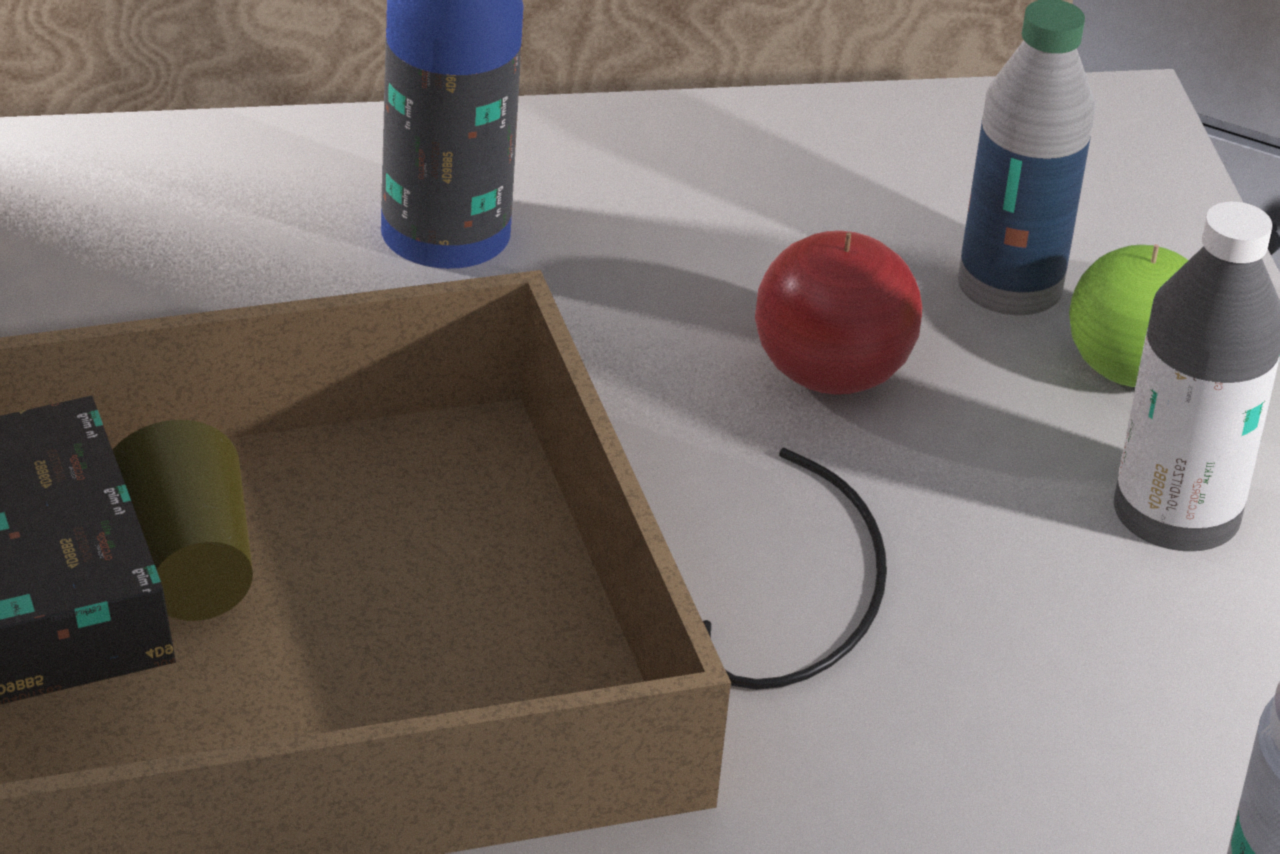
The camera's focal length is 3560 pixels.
For this image, determine the depth of the cup at (190, 514). Report lengths in feet. Answer in JSON.
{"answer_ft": 5.2}
Estimate how far from the lens the bottle at (1029, 168) is. Report lengths in feet. Answer in JSON.
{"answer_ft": 5.9}
How far does point (366, 87) sit from the cup at (190, 514) (feet)? Answer in JSON.
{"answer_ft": 2.2}
depth from camera for point (366, 87)
Report lengths in feet. Answer in JSON.
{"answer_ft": 7.3}
How far apart, point to point, are point (822, 411) and the bottle at (1029, 168) (feet)? Answer in JSON.
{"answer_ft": 0.5}
how far away is point (1245, 578) from the camera in this shot
Report lengths in feet. Answer in JSON.
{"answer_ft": 5.6}
Nearer to camera: point (1105, 260), or point (712, 717)? Answer in JSON.
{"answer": "point (712, 717)"}
